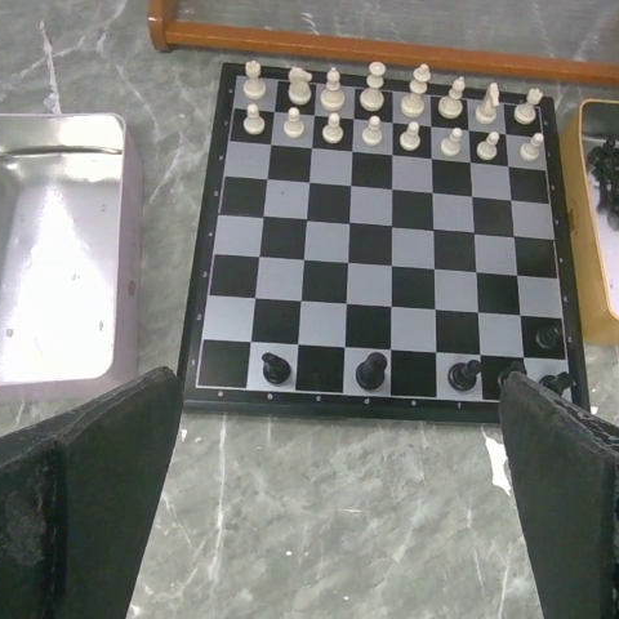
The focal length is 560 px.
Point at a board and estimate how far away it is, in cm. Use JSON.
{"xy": [387, 250], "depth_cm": 40.9}
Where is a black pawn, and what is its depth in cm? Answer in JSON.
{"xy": [276, 366], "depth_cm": 35.0}
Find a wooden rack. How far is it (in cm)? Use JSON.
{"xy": [174, 32], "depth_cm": 45.0}
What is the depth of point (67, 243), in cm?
40.1
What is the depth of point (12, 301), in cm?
38.1
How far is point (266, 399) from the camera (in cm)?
36.2
